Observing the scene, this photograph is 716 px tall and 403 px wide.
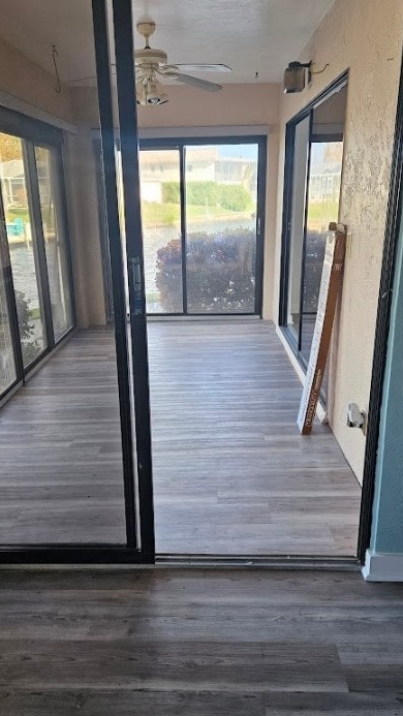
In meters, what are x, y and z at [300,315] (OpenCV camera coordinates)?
(0.87, -0.37, 4.51)

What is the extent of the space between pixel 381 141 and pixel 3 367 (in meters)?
2.98

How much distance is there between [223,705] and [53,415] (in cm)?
239

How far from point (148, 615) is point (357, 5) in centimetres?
315

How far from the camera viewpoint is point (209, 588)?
207 cm

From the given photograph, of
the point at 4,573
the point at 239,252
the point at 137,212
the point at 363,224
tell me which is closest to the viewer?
the point at 137,212

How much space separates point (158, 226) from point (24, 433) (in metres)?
3.51

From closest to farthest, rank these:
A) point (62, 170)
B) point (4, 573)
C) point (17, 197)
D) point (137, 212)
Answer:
point (137, 212) < point (4, 573) < point (17, 197) < point (62, 170)

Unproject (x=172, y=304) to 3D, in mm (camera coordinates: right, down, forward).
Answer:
(-366, -668, 6391)

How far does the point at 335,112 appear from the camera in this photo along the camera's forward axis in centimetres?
333

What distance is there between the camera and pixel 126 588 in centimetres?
208

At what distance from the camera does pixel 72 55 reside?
2.87 meters

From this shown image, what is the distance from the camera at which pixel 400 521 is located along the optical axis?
80.3 inches

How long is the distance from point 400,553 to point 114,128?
1937mm

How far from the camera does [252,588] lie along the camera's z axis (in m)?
2.07

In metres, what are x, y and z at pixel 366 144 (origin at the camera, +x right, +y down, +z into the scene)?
(0.84, -1.09, 2.62)

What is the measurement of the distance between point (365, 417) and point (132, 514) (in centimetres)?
119

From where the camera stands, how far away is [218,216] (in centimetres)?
606

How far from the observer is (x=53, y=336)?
15.9 ft

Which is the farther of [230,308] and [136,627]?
[230,308]

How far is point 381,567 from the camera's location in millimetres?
2082

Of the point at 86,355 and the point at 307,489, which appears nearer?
the point at 307,489

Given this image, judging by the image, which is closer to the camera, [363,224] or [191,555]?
[191,555]
